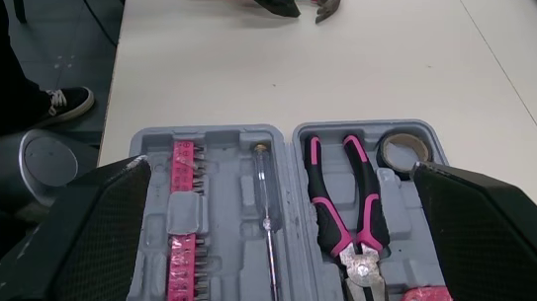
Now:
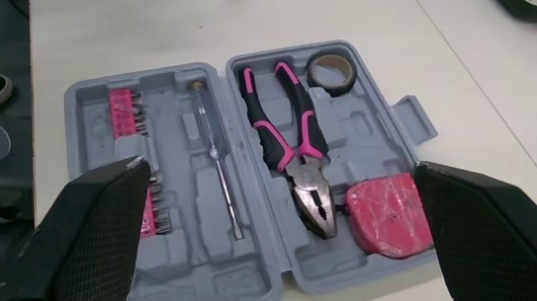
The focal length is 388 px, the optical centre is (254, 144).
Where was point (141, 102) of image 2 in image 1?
[203, 156]
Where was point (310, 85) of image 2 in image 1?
[379, 164]
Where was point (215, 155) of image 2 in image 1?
[267, 227]
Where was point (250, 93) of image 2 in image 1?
[314, 165]
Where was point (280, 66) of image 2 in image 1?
[349, 140]
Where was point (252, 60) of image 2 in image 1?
[321, 129]
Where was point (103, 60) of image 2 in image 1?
[174, 107]
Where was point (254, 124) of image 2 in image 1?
[313, 200]
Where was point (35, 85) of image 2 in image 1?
[107, 122]
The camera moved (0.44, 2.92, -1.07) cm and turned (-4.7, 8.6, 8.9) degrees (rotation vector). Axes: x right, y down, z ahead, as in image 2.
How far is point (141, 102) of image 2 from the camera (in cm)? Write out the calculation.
Same point in image 1: (203, 156)
Lens distortion: small
Corrected for the turn = (203, 156) rotated by (4.7, -8.6, -8.9) degrees = (142, 137)
Parallax in y = 137 - 102 = 35 px
Pixels from centre = 137 - 144 = -7 px
Depth = (focal length * move down - pixels from centre * move ahead) / parallax = (388 * 2.92 - (-7) * (-1.07)) / 35 = (1132.96 - 7.49) / 35 = 1125.47 / 35 = 32.2 cm
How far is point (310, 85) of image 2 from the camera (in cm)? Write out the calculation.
Same point in image 1: (379, 164)
Lens distortion: small
Corrected for the turn = (379, 164) rotated by (4.7, -8.6, -8.9) degrees = (317, 118)
Parallax in y = 118 - 85 = 33 px
Pixels from centre = 118 - 144 = -26 px
Depth = (focal length * move down - pixels from centre * move ahead) / parallax = (388 * 2.92 - (-26) * (-1.07)) / 33 = (1132.96 - 27.82) / 33 = 1105.14 / 33 = 33.5 cm
